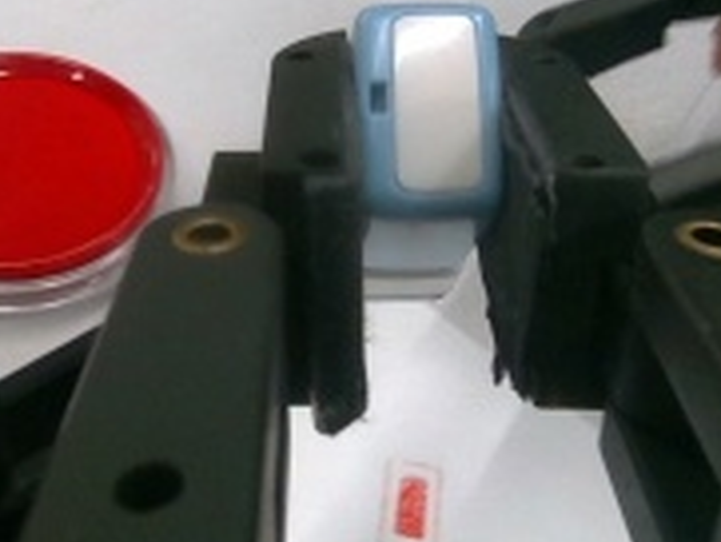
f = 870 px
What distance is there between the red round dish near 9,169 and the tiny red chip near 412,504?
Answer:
Straight line: 13.0 centimeters.
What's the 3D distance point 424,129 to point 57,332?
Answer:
approx 14.1 centimeters
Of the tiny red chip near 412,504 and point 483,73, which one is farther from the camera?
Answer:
the tiny red chip near 412,504
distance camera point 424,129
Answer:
Approximately 9.9 centimeters.
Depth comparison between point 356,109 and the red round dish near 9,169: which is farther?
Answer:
The red round dish near 9,169 sits farther back.
